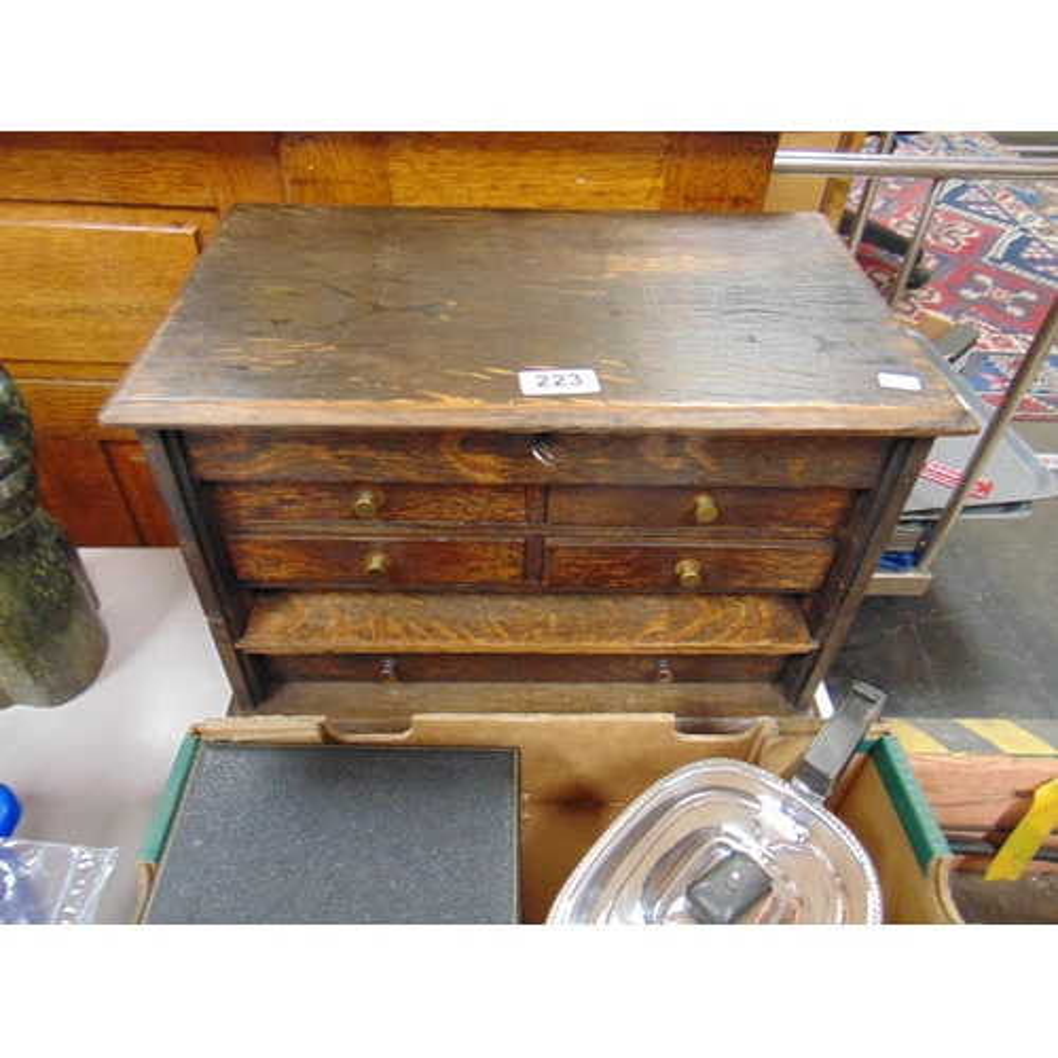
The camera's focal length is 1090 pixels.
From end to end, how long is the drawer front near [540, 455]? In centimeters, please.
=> 38.7 centimetres
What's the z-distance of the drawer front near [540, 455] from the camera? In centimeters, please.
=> 60.5 centimetres
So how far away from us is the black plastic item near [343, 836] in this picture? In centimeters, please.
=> 62.3 centimetres
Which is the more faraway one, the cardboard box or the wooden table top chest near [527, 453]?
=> the cardboard box
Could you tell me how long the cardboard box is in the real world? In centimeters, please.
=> 46.9 centimetres
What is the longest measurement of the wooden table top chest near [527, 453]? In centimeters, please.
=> 51.9 centimetres
